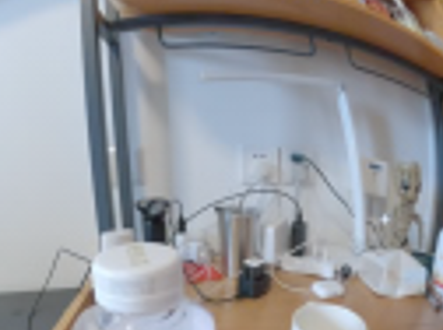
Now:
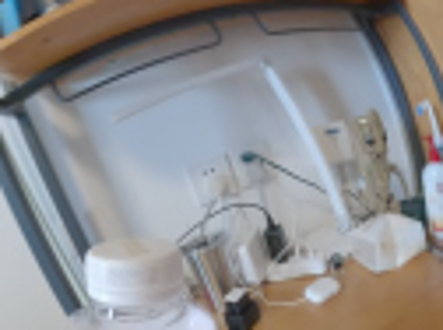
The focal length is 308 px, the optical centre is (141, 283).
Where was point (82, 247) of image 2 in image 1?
[124, 181]
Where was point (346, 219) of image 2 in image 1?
[362, 244]
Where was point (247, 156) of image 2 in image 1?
[297, 156]
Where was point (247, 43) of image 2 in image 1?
[331, 67]
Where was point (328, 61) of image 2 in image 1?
[393, 110]
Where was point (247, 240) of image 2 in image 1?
[276, 224]
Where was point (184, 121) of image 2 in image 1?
[255, 105]
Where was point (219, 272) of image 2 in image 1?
[244, 240]
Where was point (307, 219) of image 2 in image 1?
[328, 232]
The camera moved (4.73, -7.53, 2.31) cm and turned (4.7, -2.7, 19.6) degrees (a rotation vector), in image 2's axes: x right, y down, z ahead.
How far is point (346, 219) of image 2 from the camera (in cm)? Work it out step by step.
In image 1: (362, 244)
Lens distortion: too large to triangulate
Depth ≈ 49.8 cm
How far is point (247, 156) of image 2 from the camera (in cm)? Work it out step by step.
In image 1: (297, 156)
Lens distortion: too large to triangulate
Depth ≈ 53.0 cm
